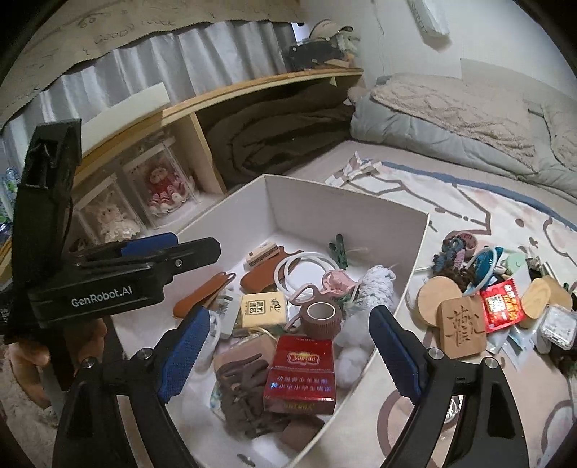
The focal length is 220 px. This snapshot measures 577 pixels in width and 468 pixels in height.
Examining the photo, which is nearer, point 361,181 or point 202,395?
point 202,395

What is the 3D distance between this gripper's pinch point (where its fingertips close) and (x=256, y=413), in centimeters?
11.3

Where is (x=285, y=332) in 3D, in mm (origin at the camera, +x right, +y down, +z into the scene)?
(-6, 94, 237)

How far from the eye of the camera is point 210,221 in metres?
0.30

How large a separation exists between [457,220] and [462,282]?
0.613 feet

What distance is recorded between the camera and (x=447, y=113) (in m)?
0.52

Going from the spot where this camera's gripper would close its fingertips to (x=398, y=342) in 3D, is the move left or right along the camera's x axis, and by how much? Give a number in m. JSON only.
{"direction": "right", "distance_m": 0.044}

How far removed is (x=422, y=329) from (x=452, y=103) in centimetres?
79.1

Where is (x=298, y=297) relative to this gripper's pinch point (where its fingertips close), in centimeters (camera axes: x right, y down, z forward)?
(1.0, 2.9, 16.2)

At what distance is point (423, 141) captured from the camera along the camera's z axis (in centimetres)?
59.5

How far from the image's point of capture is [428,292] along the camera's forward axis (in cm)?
24.1

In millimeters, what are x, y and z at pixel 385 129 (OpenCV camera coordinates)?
(340, -426, 662)

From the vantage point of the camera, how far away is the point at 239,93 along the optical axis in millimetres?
503

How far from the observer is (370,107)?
65.7cm

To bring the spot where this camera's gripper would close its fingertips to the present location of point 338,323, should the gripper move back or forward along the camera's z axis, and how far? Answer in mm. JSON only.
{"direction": "forward", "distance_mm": 82}

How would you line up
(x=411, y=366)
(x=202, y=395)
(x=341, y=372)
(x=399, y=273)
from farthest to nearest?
(x=399, y=273), (x=202, y=395), (x=341, y=372), (x=411, y=366)

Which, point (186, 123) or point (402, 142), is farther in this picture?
point (402, 142)

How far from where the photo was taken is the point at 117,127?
0.894 ft

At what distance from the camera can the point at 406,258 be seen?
0.26 m

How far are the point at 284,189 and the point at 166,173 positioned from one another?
41.3 cm

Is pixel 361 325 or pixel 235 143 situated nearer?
pixel 361 325

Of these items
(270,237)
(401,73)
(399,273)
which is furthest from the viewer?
(401,73)

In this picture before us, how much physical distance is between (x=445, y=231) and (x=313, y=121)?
1.625ft

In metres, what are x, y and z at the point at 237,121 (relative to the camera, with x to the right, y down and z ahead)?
(-0.132, -0.317, 0.480)

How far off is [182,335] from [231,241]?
270 millimetres

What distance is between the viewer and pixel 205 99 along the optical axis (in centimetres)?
43.7

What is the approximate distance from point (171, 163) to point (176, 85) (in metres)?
0.42
